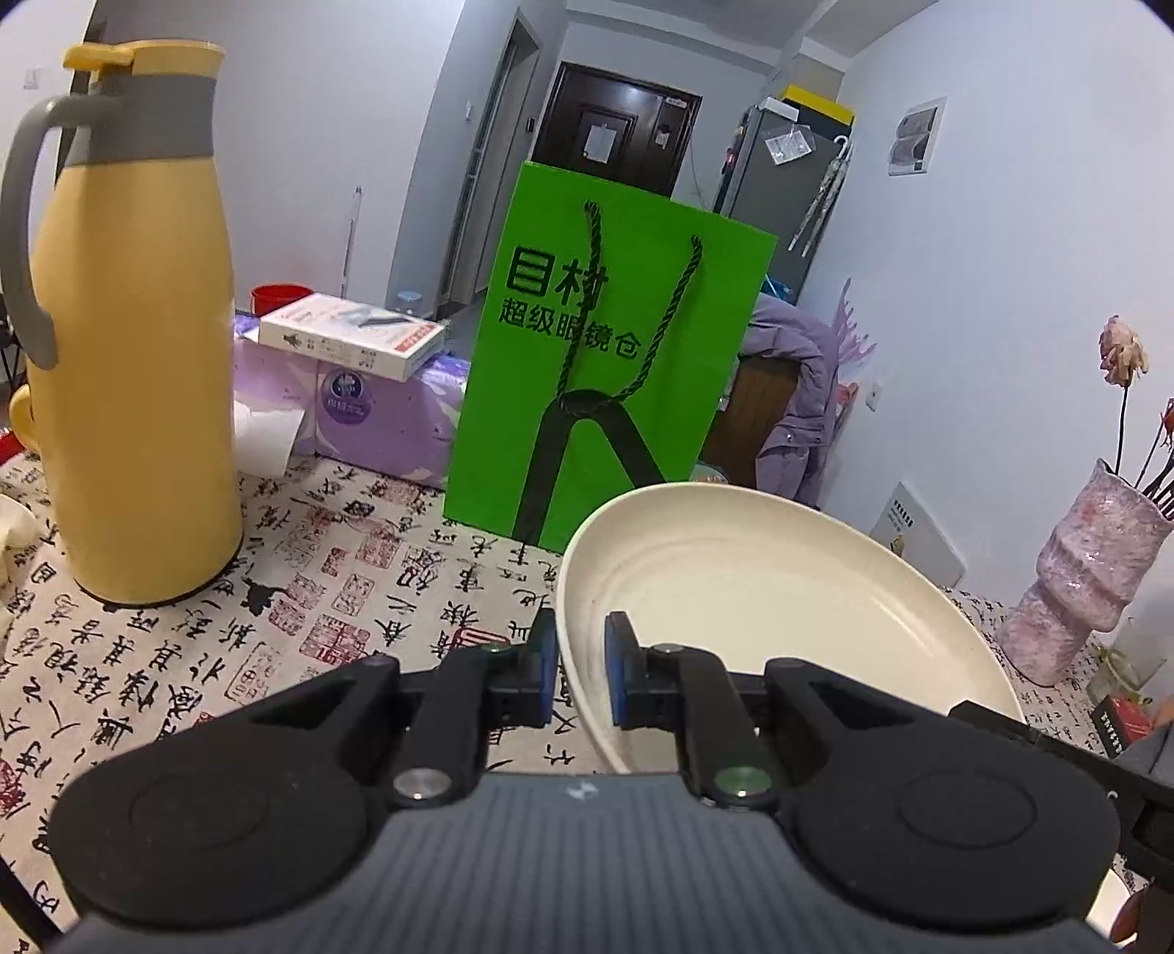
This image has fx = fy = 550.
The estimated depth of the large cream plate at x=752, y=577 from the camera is 22.8 centimeters.
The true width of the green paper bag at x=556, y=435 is 17.5 centimeters.
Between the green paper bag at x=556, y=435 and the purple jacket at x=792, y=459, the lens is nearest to the green paper bag.
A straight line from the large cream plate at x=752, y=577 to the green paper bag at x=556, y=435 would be 20.6 centimeters long.
